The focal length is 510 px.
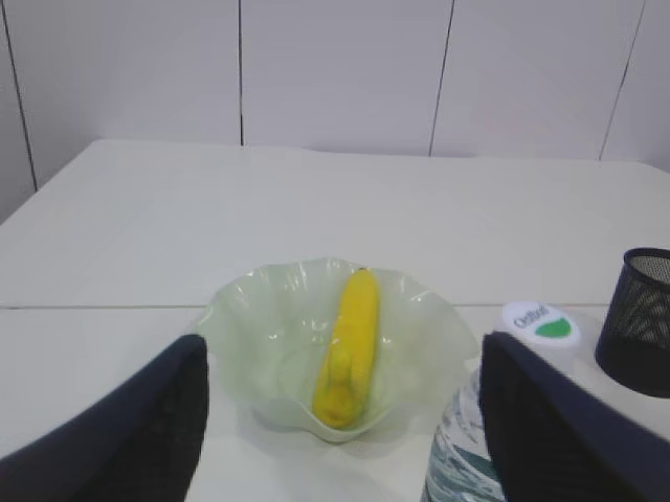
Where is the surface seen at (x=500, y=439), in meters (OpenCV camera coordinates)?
(0.034, 0.042, 0.107)

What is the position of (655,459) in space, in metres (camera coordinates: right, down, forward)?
(0.043, 0.030, 0.070)

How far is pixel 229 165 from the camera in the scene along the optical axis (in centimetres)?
92.3

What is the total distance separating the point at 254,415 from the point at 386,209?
1.497 ft

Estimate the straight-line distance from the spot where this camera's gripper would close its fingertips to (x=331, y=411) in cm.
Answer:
22.5

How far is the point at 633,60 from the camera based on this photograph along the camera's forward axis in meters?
1.048

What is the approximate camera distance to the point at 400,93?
102.6 cm

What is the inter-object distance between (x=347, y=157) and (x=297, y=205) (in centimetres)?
28.6

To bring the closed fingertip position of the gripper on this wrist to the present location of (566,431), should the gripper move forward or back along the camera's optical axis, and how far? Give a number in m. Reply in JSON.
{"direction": "back", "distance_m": 0.040}

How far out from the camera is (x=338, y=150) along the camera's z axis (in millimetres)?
1067

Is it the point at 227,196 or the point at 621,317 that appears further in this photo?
the point at 227,196

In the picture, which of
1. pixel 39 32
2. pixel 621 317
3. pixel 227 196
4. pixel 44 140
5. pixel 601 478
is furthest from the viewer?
pixel 44 140

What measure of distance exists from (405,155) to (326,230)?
442 mm

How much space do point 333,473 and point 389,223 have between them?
0.439 meters

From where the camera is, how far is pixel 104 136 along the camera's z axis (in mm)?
994

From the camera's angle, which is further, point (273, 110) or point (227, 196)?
point (273, 110)

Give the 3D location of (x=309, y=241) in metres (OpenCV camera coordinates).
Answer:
(-0.034, 0.009, 0.668)

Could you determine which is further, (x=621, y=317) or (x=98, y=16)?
(x=98, y=16)

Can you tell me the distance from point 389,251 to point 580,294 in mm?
225

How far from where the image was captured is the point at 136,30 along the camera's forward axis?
3.002 ft

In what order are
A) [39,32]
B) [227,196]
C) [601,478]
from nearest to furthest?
[601,478], [227,196], [39,32]

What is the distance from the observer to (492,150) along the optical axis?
3.626 feet

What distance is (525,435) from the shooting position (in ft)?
0.314

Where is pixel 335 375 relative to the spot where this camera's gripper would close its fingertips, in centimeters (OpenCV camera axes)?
(-0.3, 5.1, 19.6)

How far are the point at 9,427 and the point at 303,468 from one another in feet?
0.676

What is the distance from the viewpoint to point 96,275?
55.2 centimetres

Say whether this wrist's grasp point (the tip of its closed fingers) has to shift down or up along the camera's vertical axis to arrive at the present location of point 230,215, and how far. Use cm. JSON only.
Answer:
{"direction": "up", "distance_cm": 6.1}
